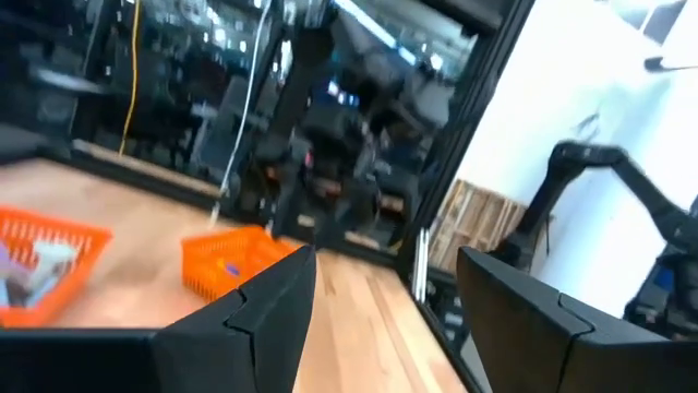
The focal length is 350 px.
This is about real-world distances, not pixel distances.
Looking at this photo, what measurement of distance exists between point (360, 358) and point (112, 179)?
0.578 metres

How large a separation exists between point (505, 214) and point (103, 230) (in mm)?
3919

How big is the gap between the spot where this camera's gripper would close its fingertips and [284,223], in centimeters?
28.4

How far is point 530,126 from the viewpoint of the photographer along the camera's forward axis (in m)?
3.196

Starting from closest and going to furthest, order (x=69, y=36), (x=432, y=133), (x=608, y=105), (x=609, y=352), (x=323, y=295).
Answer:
(x=609, y=352) < (x=432, y=133) < (x=323, y=295) < (x=69, y=36) < (x=608, y=105)

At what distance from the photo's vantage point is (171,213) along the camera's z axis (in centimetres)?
63.9

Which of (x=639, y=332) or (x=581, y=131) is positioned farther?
(x=581, y=131)

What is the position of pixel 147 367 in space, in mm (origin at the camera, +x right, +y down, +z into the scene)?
(-21, 17, 36)

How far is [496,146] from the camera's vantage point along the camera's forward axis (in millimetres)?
3264

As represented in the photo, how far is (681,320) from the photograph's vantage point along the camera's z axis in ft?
1.694

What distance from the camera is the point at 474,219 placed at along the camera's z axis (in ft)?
12.464

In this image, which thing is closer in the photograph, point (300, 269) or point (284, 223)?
point (300, 269)

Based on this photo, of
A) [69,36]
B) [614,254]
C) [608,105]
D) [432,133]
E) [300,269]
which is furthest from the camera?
[608,105]

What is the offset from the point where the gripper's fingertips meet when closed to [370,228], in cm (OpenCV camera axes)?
(0.9, 1.1, 27.0)

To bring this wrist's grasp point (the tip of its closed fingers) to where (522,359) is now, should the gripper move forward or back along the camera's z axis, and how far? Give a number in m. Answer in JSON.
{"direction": "back", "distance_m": 0.038}

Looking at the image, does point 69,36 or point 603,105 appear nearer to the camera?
point 69,36

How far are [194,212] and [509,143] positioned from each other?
315.9 cm

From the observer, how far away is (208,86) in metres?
3.014

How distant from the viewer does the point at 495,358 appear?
3.25 inches

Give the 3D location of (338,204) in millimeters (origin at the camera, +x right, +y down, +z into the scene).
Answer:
(-14, 5, 375)

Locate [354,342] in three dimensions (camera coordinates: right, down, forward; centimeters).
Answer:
(0.4, 19.4, 48.1)

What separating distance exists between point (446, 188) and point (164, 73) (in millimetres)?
2922

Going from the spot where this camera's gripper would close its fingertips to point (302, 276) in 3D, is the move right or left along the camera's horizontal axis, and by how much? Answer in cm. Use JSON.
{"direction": "left", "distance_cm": 2.2}

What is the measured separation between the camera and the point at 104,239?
37.4 centimetres

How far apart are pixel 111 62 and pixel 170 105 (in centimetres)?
49.1

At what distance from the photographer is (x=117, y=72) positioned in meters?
2.583

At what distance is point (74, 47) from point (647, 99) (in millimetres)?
4505
